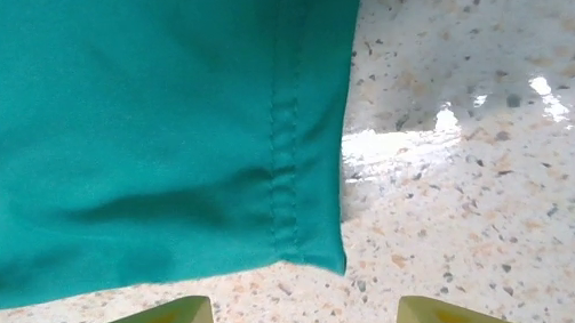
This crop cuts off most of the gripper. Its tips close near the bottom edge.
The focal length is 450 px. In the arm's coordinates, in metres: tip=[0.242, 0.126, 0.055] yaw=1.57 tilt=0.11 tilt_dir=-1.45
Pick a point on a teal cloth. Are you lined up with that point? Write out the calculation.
Teal cloth: pixel (142, 34)
Where the gripper would land: (320, 198)
Error right in the image: about -0.045 m
Error up in the image: about 0.048 m
Image right, in the arm's axes = (cos(yaw), sin(yaw)) = (cos(1.57), sin(1.57)) = (0.001, 1.000)
Image up, in the arm's axes = (-sin(yaw), cos(yaw)) = (-1.000, 0.001)
Move = error right * image right + error up * image up = -0.045 * (0.001, 1.000) + 0.048 * (-1.000, 0.001) = (-0.048, -0.045) m
Target = tip + move = (0.242, 0.126) + (-0.048, -0.045) = (0.194, 0.081) m
Distance to move = sqrt((-0.048)^2 + (-0.045)^2) = 0.066 m
Lined up (within 0.02 m)? 0.066 >= 0.02, so no
